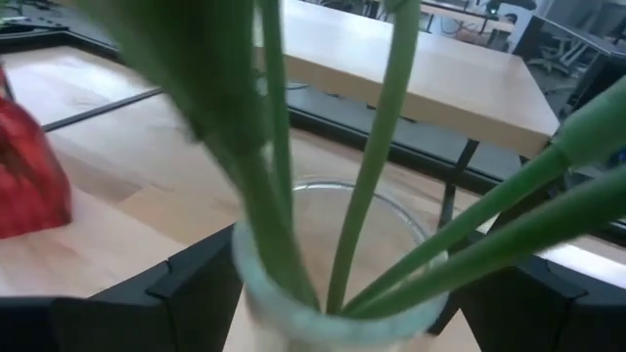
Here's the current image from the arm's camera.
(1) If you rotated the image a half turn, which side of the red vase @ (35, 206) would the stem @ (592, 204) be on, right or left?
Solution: left
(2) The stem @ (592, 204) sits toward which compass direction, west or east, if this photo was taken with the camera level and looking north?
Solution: east
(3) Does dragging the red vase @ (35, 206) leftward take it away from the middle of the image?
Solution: yes
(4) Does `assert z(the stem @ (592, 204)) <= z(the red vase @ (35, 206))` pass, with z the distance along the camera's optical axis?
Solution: yes
